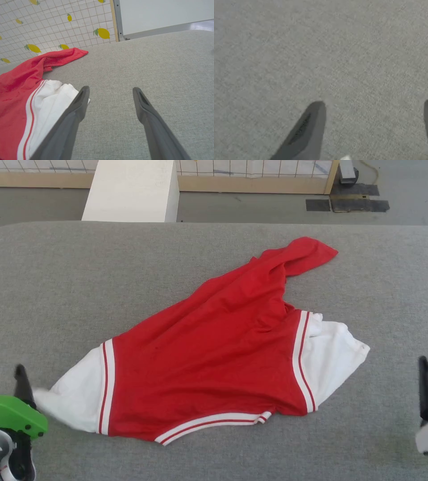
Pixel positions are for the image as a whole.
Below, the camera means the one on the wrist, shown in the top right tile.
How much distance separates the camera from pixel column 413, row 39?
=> 26.1 centimeters.
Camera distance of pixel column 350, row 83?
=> 22.1 centimeters.
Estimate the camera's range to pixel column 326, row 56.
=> 23.5 centimeters.
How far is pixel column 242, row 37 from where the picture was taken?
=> 24.2 centimeters.
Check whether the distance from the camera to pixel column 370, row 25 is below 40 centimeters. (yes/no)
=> Yes.
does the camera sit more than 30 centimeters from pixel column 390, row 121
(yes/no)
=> No.
